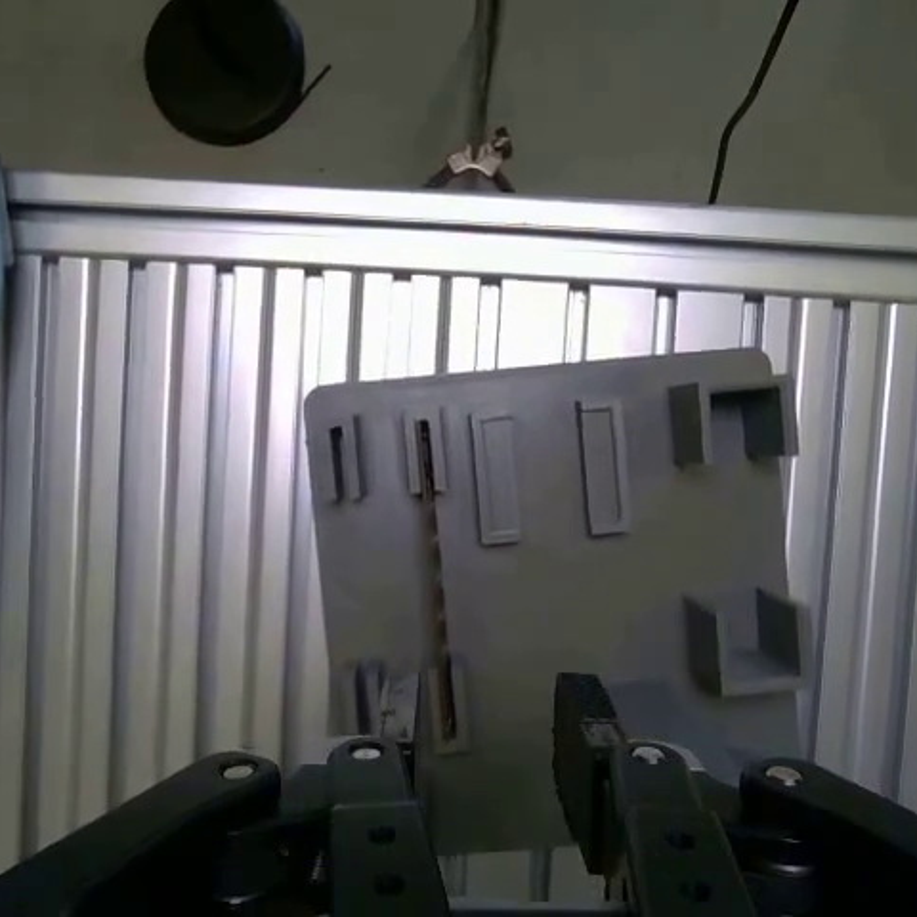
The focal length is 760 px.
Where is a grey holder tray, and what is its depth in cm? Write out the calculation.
Pixel: (610, 501)
Opposite edges: (328, 626), (786, 584)
Apparent span = √((786 − 328)² + (626 − 584)²) = 460 px
Physical span ≈ 20.4 cm
Distance = focal length × physical span / apparent span = 760 × 20.4 / 460 = 33.7 cm
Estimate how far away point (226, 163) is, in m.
1.137
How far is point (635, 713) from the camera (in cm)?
31.4
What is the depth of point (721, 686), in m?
0.303
